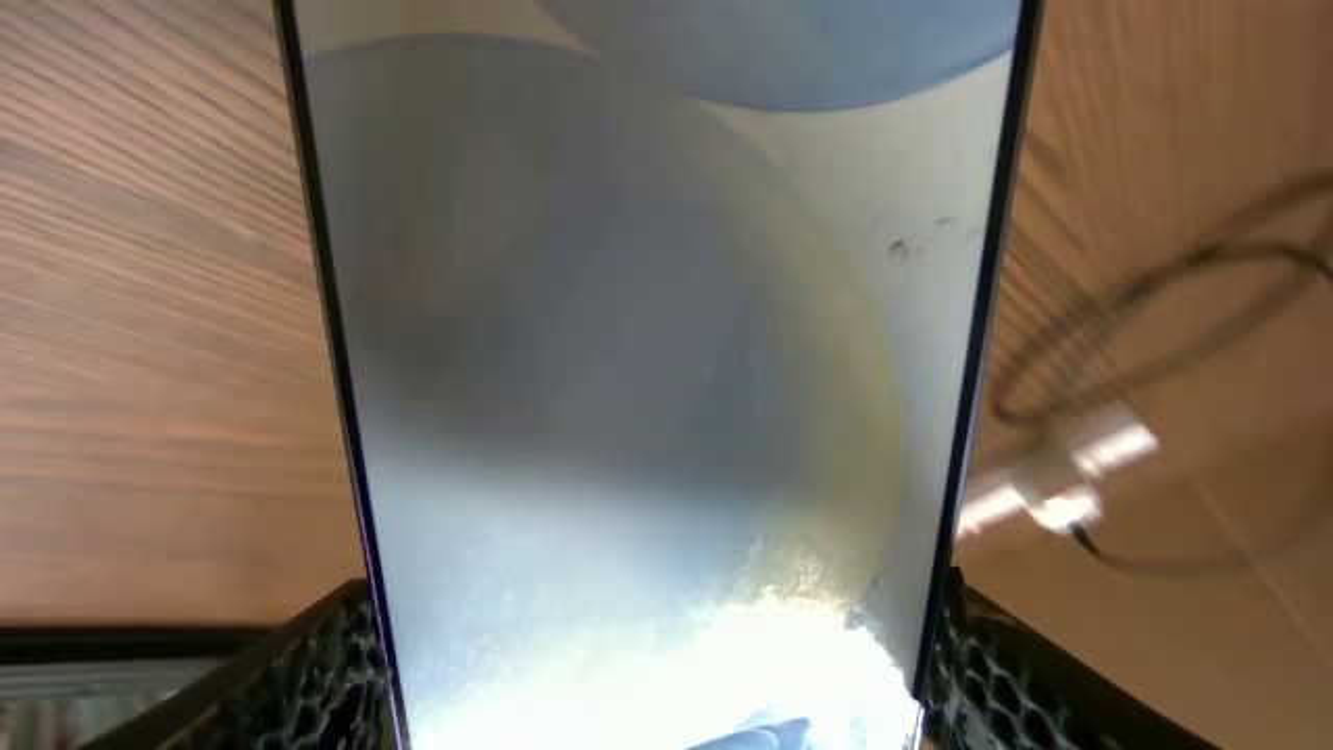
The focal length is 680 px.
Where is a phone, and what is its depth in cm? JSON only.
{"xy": [659, 198], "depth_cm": 7.3}
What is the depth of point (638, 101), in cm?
6.9
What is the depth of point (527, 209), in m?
0.07
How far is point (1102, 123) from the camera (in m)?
0.24
